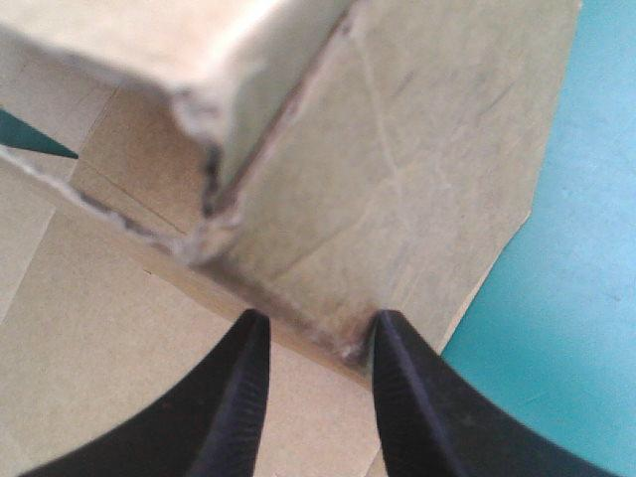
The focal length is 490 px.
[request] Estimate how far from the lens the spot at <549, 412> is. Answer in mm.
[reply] I'd say 207 mm.
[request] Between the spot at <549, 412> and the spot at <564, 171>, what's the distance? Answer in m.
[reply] About 0.104 m.
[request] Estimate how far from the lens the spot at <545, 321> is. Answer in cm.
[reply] The spot at <545, 321> sits about 21.4 cm away.
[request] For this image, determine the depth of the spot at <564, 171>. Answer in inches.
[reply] 8.7 in or so.
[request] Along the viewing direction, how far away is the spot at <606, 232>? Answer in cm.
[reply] Its depth is about 21.1 cm.
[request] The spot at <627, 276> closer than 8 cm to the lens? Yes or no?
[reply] no
